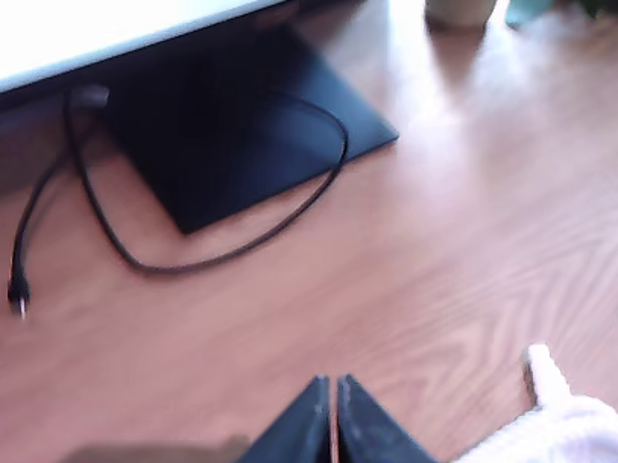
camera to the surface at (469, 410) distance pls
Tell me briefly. In camera coordinates, the surface at (469, 410) has a depth of 38.1 centimetres.
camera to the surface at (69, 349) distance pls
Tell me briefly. In camera coordinates, the surface at (69, 349) has a depth of 38.7 centimetres.
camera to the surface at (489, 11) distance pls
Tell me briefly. In camera coordinates, the surface at (489, 11) has a depth of 60.9 centimetres.
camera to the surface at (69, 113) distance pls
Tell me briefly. In camera coordinates, the surface at (69, 113) has a depth of 50.7 centimetres.
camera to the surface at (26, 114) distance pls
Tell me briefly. In camera coordinates, the surface at (26, 114) has a depth of 50.7 centimetres.
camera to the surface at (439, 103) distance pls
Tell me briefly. In camera coordinates, the surface at (439, 103) has a depth of 54.8 centimetres.
